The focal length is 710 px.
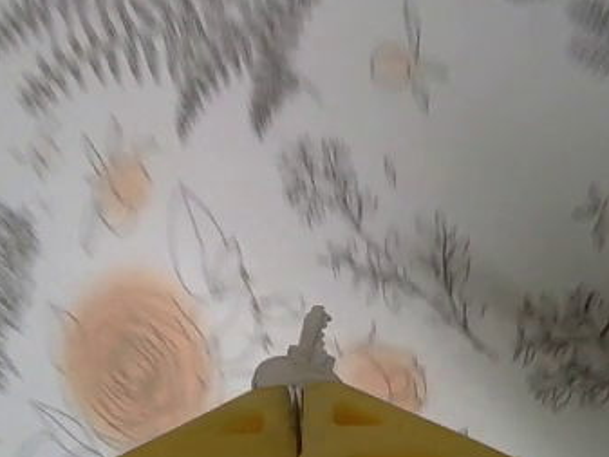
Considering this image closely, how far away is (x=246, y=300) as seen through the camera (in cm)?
15.8

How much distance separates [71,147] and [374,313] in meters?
0.083

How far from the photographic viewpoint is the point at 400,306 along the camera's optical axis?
14.7cm

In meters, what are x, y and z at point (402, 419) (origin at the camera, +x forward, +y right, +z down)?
(0.083, 0.011, 0.021)

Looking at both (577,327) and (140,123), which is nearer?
(577,327)

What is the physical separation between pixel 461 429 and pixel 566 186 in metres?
0.052

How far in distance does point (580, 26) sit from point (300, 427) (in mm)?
96

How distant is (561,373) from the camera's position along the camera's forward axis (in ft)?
0.453

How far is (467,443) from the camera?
0.077 metres

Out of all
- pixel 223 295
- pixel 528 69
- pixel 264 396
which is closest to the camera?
pixel 264 396

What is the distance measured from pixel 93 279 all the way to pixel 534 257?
10.0cm

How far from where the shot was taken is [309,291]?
153 millimetres

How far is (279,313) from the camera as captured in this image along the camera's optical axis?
0.155 metres

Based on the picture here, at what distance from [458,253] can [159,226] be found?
0.222ft

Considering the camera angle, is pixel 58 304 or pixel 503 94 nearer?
pixel 503 94

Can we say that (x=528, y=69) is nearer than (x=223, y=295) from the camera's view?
Yes

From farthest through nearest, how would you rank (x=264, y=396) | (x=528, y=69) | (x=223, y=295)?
(x=223, y=295), (x=528, y=69), (x=264, y=396)

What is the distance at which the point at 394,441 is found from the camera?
77mm

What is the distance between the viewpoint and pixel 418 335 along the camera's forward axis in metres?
0.146

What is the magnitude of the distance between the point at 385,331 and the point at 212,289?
40 mm

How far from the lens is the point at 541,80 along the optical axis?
0.136 metres

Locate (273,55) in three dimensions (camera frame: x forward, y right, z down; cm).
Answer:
(15.3, -0.7, -3.8)

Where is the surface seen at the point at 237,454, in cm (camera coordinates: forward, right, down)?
(7.5, -0.7, 2.3)
